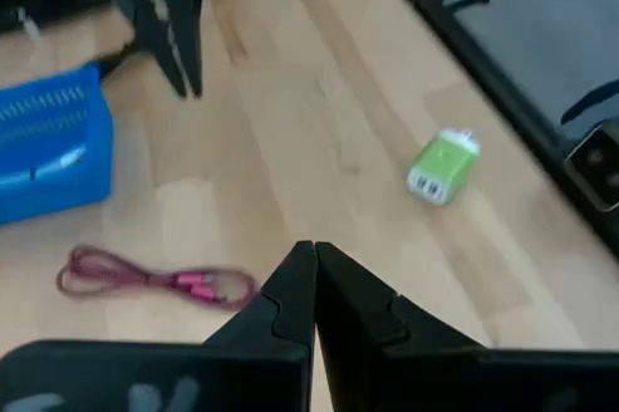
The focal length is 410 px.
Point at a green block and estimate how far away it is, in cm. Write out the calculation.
Location: (440, 166)
Edge pixels: (419, 196), (470, 132)
Size in the image = √((470 - 419)² + (196 - 132)²) = 82 px
True size ≈ 5.5 cm
Distance from the camera = focal length × true size / size in the image = 410 × 5.5 / 82 = 27.5 cm
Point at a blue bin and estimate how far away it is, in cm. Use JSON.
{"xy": [10, 148], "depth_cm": 39.0}
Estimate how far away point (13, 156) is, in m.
0.386
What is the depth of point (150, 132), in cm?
37.7
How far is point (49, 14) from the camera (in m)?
0.495
